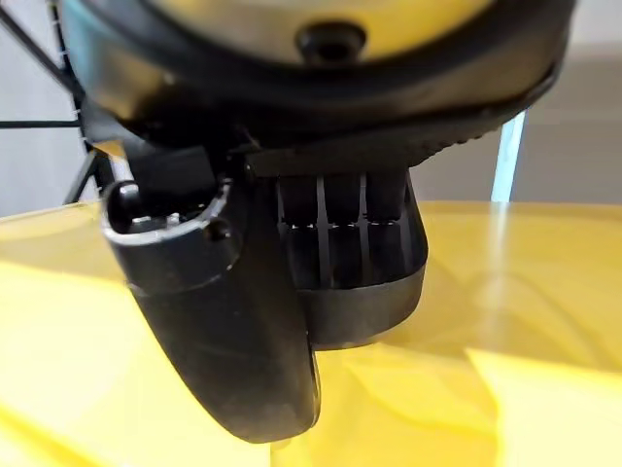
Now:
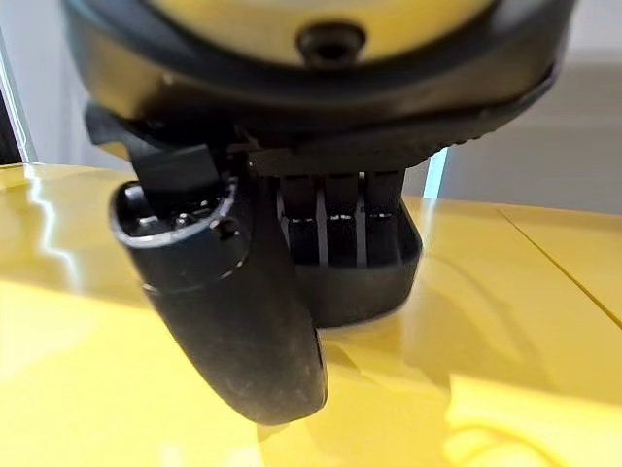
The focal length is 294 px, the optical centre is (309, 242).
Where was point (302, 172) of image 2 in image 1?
on the gripper
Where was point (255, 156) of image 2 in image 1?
on the gripper
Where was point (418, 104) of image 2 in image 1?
on the gripper
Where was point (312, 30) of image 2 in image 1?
on the gripper
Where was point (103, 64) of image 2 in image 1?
on the gripper
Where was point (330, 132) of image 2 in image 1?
on the gripper
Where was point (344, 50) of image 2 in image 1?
on the gripper
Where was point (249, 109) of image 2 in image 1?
on the gripper
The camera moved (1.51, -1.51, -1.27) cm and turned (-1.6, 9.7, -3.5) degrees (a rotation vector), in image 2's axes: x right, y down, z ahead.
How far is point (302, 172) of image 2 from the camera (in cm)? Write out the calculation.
Same point in image 1: it moves with the camera, so can't triangulate
Depth by eye ≈ 7.6 cm
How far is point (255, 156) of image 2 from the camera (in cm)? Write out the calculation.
Same point in image 1: it moves with the camera, so can't triangulate
Depth by eye ≈ 6.9 cm
